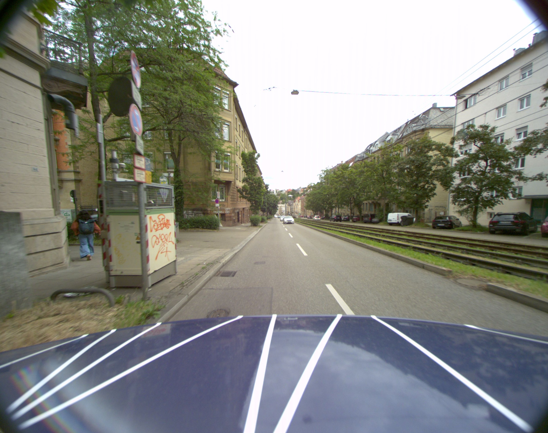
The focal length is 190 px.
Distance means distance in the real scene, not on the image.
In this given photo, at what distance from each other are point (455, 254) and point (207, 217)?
1678cm

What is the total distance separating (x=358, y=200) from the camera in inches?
1486

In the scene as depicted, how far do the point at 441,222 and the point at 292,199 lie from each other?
150 ft

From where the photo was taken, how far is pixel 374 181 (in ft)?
100

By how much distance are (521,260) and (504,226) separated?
11.3 metres

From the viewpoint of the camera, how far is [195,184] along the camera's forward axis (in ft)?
61.8

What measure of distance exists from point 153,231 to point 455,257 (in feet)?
32.1

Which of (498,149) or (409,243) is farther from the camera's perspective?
(498,149)

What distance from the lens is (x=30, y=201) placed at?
14.2 ft

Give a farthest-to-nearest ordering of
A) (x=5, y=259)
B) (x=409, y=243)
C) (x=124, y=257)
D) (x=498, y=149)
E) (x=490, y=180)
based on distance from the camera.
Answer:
(x=490, y=180) > (x=498, y=149) > (x=409, y=243) > (x=124, y=257) > (x=5, y=259)

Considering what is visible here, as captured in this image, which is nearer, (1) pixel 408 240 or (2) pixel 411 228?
(1) pixel 408 240

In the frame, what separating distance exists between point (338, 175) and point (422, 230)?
25.1 metres

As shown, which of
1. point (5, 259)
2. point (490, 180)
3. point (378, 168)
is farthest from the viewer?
point (378, 168)

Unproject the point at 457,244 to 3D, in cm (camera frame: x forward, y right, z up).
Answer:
(1007, 954, -136)

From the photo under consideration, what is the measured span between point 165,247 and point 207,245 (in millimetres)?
6327

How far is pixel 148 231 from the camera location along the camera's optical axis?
3499 millimetres

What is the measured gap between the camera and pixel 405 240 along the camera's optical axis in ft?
38.7

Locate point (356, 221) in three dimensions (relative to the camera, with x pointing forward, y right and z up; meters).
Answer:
(41.43, 17.53, -0.53)

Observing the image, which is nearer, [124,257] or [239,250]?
[124,257]

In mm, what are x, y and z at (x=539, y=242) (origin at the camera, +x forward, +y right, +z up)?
(11530, 15840, -1445)

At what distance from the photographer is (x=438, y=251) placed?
26.4 ft

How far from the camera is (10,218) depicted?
3.98m

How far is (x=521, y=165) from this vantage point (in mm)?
18223
